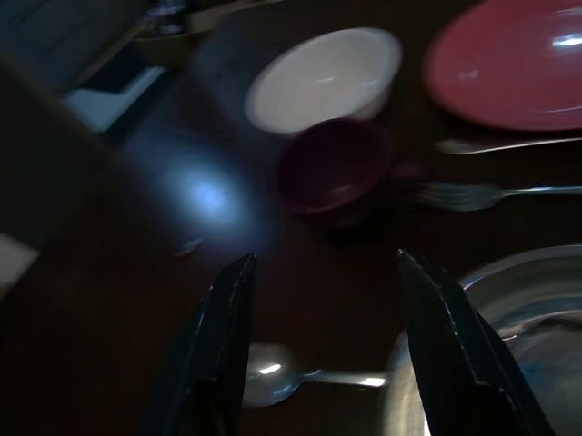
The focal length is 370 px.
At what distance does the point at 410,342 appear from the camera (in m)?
0.102

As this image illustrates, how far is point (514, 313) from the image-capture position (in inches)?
8.20

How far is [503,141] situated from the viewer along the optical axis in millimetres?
313

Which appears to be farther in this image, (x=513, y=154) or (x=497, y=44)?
(x=497, y=44)

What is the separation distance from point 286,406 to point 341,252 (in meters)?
0.126

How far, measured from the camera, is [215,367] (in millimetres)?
66

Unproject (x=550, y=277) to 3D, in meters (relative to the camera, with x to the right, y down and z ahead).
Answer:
(0.140, 0.032, 0.202)

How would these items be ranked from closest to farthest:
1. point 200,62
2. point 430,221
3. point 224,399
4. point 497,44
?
point 224,399 → point 430,221 → point 497,44 → point 200,62

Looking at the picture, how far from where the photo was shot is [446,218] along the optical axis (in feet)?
0.967

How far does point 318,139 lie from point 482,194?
14.0 centimetres

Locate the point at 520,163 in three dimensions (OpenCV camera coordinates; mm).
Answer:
(180, -44, 294)

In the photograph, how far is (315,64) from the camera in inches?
17.28

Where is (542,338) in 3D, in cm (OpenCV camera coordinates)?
(13.9, 6.7, 20.8)

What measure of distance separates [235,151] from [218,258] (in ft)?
0.501

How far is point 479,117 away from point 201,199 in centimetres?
29.5

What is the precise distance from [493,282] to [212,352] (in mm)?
184

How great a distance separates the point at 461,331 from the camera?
7.5cm

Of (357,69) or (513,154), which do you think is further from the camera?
(357,69)

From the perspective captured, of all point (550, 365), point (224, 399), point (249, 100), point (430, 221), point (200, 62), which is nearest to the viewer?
point (224, 399)

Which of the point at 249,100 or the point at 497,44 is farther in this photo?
the point at 249,100

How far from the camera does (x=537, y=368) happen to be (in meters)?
0.202

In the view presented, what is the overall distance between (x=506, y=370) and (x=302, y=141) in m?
0.273

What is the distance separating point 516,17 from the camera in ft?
1.236
